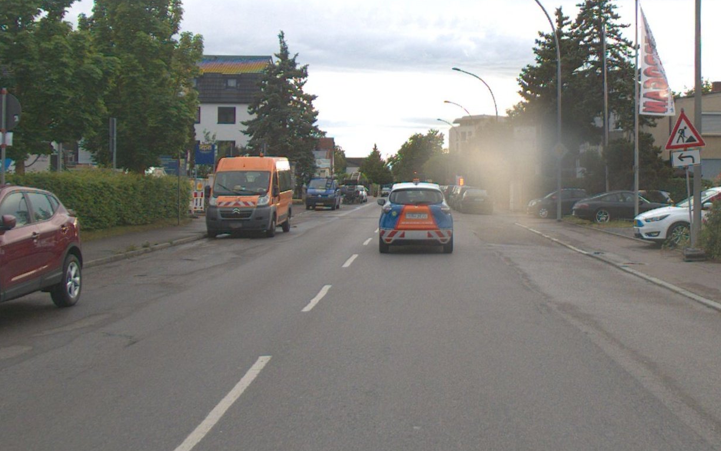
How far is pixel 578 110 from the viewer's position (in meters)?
51.3

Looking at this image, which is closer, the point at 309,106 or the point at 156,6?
the point at 156,6

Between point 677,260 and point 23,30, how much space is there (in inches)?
650

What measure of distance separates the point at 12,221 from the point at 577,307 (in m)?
6.87

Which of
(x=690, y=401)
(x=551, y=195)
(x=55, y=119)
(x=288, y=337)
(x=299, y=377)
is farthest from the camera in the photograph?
(x=551, y=195)

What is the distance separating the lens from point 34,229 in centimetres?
1212

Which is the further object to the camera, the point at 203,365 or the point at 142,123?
the point at 142,123

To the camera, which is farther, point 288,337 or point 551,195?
point 551,195

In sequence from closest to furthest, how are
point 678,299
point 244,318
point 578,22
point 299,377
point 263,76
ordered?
point 299,377, point 244,318, point 678,299, point 578,22, point 263,76

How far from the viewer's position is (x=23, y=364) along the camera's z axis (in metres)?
9.07

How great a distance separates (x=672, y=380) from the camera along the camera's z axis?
7.54 metres

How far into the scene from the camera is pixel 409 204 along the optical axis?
21.0 meters

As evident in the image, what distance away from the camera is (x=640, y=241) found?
80.3 ft

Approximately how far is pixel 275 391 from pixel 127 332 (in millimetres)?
3892

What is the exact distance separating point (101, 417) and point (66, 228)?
6.83 m

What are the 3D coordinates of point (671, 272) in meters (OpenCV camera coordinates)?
(5.46, 0.79, 16.32)

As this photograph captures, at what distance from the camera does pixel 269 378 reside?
25.4 ft

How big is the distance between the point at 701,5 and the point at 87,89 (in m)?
15.0

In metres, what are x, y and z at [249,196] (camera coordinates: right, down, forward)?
(-3.38, -0.87, 29.75)

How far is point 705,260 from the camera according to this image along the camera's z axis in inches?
716

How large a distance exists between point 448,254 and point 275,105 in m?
54.9

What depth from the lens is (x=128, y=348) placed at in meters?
9.63

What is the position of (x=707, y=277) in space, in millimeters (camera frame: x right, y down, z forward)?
(5741, 831, 15353)
